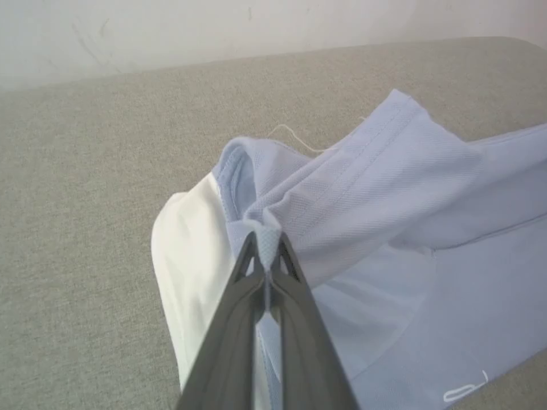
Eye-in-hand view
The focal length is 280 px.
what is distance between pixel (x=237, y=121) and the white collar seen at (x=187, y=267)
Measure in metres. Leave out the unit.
0.167

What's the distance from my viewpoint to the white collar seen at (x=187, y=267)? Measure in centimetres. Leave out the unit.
19.4

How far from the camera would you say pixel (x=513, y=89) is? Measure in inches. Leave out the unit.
14.7

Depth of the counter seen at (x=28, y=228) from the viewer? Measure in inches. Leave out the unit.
8.6

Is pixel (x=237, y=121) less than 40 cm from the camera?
Yes.

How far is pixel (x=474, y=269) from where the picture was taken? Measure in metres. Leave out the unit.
0.217

